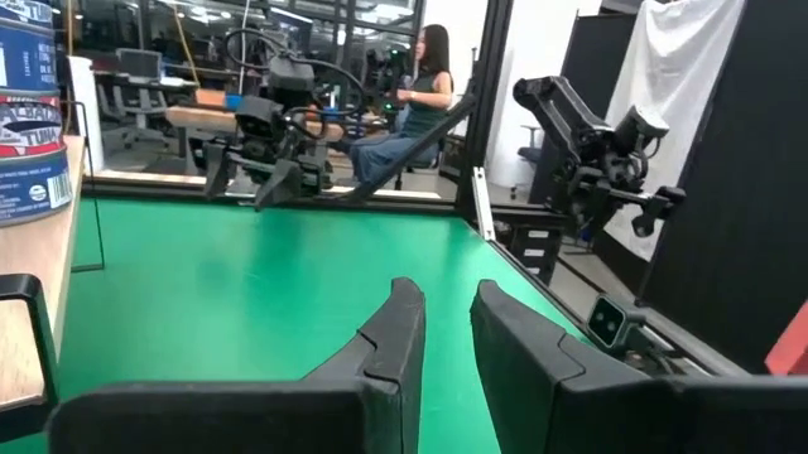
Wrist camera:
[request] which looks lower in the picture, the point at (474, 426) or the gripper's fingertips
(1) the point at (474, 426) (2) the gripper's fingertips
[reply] 1
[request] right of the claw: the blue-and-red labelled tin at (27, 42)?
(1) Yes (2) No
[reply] 2
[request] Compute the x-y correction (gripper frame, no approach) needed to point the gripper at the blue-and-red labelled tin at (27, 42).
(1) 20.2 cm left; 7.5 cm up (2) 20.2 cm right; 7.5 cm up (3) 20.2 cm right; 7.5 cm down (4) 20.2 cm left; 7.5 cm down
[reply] 1
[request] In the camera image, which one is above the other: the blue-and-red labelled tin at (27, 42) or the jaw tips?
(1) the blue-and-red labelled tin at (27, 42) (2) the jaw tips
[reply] 1
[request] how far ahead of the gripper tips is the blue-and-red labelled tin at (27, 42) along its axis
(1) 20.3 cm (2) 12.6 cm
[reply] 2
